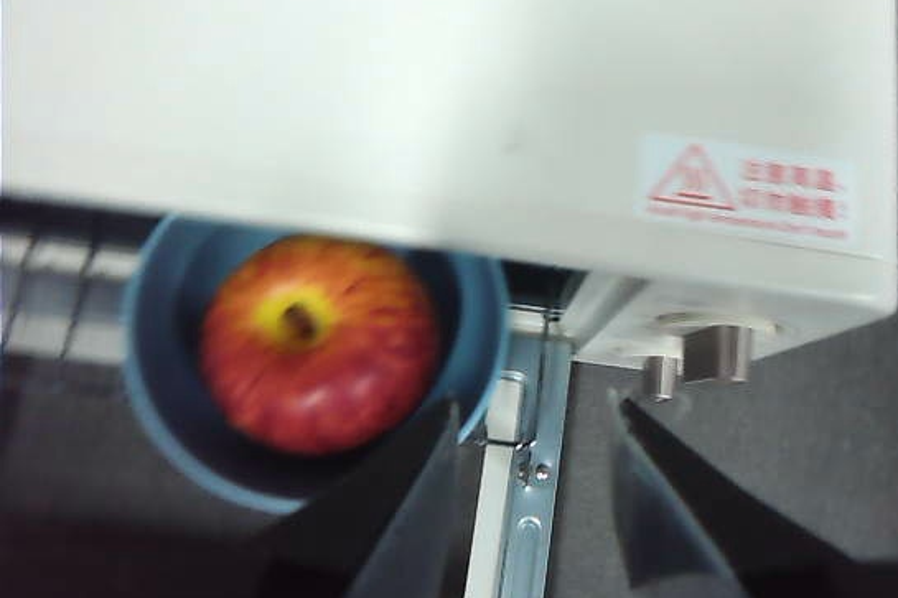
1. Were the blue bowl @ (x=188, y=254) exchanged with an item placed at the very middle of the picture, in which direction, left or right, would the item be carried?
Left.
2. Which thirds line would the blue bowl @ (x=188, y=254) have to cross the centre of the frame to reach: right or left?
Right.
